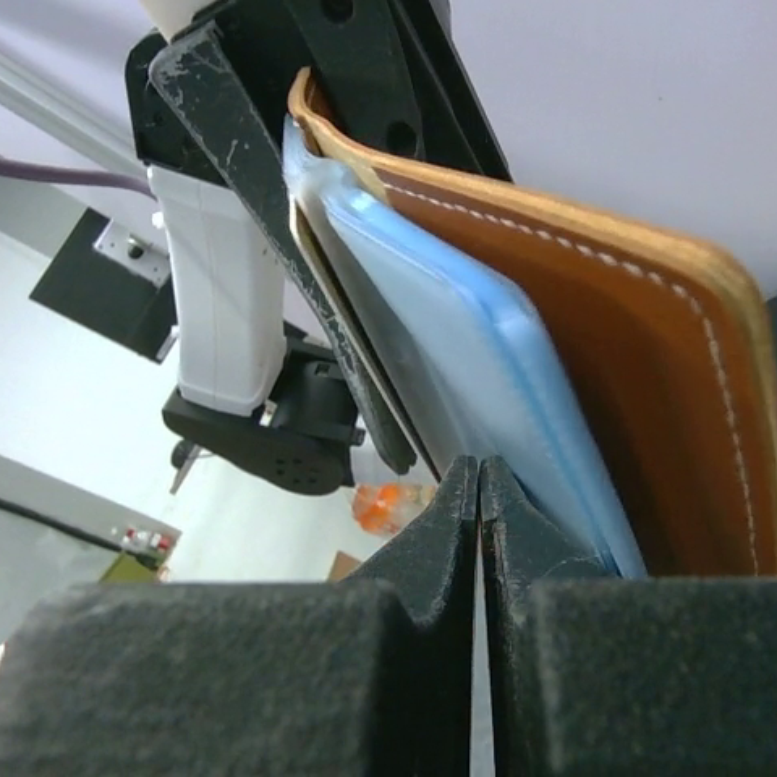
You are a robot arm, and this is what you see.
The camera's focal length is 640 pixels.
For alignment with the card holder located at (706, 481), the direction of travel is right.
